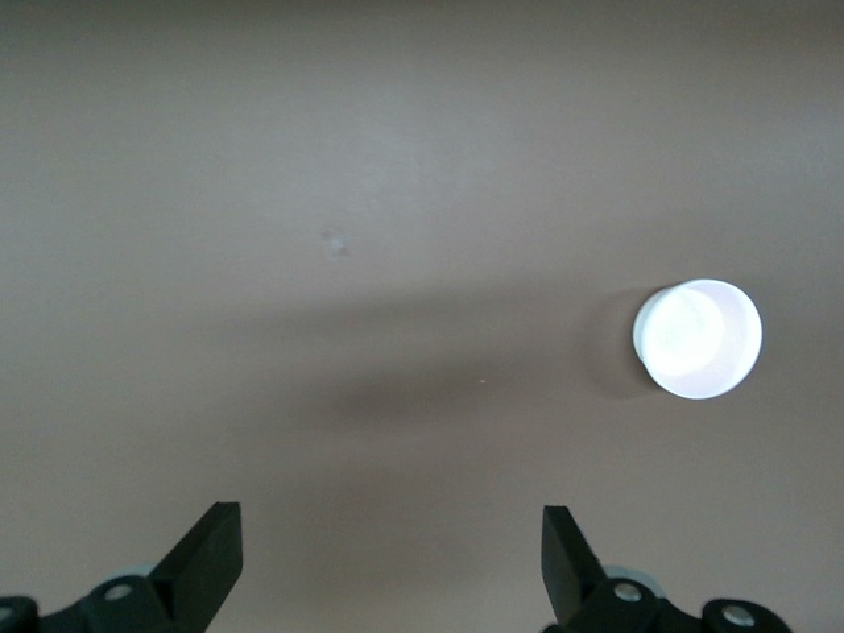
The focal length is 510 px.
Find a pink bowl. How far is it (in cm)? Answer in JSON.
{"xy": [698, 338], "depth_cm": 53.7}
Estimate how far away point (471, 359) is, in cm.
53.4
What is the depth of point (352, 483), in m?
0.550
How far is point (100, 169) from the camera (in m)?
0.479
